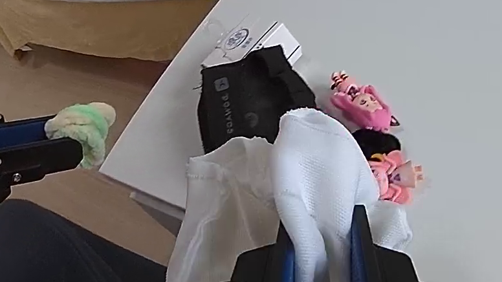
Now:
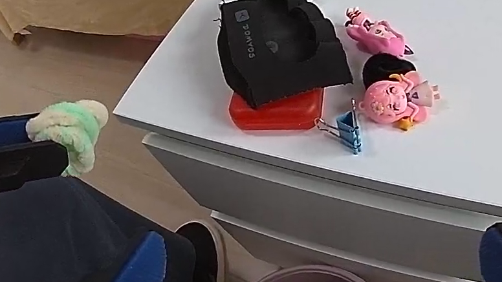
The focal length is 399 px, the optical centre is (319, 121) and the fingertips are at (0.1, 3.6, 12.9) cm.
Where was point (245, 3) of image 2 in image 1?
[225, 69]
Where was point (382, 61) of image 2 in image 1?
[366, 136]
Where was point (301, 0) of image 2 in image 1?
[283, 65]
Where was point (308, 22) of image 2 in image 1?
[288, 95]
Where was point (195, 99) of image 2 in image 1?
[175, 163]
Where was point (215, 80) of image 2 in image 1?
[195, 149]
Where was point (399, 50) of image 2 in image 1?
[384, 123]
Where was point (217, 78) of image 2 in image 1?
[197, 148]
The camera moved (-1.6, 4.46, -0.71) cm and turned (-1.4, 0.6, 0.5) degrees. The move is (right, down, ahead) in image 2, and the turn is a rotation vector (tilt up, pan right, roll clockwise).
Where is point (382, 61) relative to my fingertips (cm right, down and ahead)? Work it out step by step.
Match in image 1: (366, 136)
Lens distortion: small
With the camera's turn undone = (366, 136) rotated by (1.4, -0.6, -0.5) degrees = (362, 126)
Disparity in y = 126 - 61 = 65 px
Pixels from centre = 126 - 121 = 5 px
Depth = (focal length × move down - pixels from centre × move ahead) / disparity = (399 × 4.46 - 5 × (-0.71)) / 65 = (1779.54 - (-3.55)) / 65 = 1783.09 / 65 = 27.4 cm
Right of the camera = (x - centre x) × depth / focal length = (382 - 319) × 27.4 / 399 = 4.3 cm
Down from the camera = (y - centre y) × depth / focal length = (61 - 121) × 27.4 / 399 = -4.1 cm
From the fingertips = (right, down, depth) - fingertips = (4.3, -4.1, 27.4) - (0.1, 3.6, 12.9) = (4.2, -7.7, 14.5) cm
Would the fingertips close on that exact spot? no
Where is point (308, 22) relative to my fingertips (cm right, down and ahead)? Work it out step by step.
Match in image 1: (288, 95)
Lens distortion: small
With the camera's turn undone = (288, 95) rotated by (1.4, -0.6, -0.5) degrees = (283, 85)
Disparity in y = 85 - 22 = 63 px
Pixels from centre = 85 - 121 = -36 px
Depth = (focal length × move down - pixels from centre × move ahead) / disparity = (399 × 4.46 - (-36) × (-0.71)) / 63 = (1779.54 - 25.56) / 63 = 1753.98 / 63 = 27.8 cm
Right of the camera = (x - centre x) × depth / focal length = (308 - 319) × 27.8 / 399 = -0.8 cm
Down from the camera = (y - centre y) × depth / focal length = (22 - 121) × 27.8 / 399 = -6.9 cm
From the fingertips = (right, down, depth) - fingertips = (-0.8, -6.9, 27.8) - (0.1, 3.6, 12.9) = (-0.9, -10.5, 14.9) cm
Would the fingertips close on that exact spot? no
